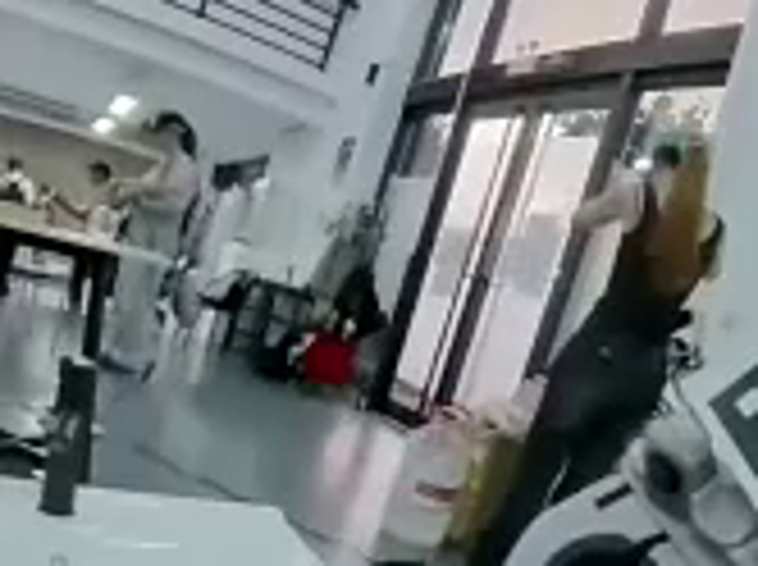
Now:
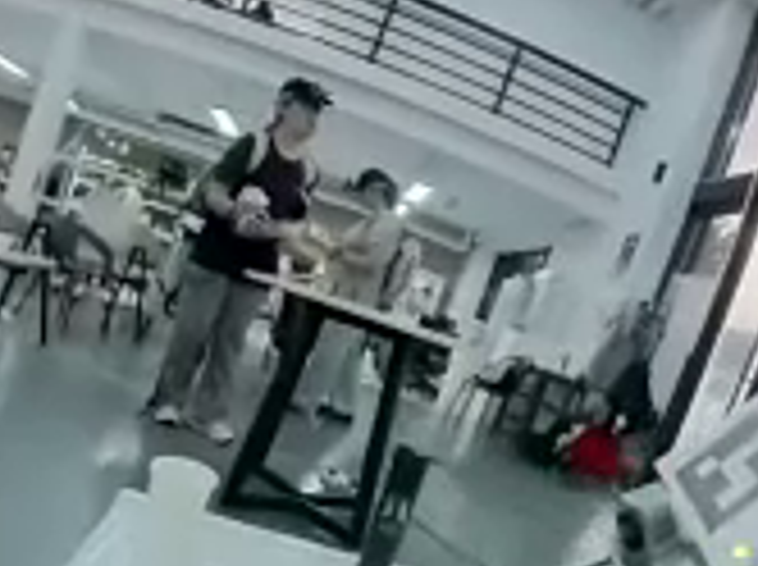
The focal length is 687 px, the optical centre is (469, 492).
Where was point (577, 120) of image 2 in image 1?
[288, 23]
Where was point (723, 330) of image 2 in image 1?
[442, 229]
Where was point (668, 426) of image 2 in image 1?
[396, 326]
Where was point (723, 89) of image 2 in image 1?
out of view
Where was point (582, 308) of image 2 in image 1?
[303, 215]
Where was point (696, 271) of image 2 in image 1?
[413, 172]
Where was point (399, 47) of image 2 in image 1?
out of view
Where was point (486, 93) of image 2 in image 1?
out of view
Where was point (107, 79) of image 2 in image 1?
out of view
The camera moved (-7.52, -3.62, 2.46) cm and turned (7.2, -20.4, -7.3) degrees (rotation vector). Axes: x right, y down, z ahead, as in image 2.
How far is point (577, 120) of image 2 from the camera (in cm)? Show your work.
Same point in image 1: (288, 23)
Lens distortion: too large to triangulate
Depth ≈ 528.4 cm
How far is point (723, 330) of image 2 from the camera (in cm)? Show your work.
Same point in image 1: (442, 229)
Lens distortion: too large to triangulate
Depth ≈ 440.7 cm
